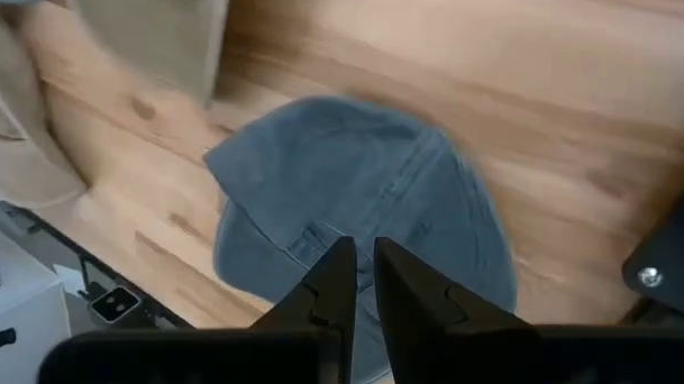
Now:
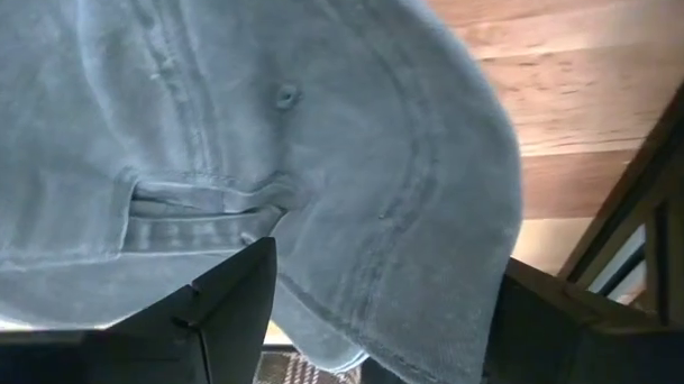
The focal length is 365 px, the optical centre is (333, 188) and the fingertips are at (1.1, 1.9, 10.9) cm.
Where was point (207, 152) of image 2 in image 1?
[372, 227]
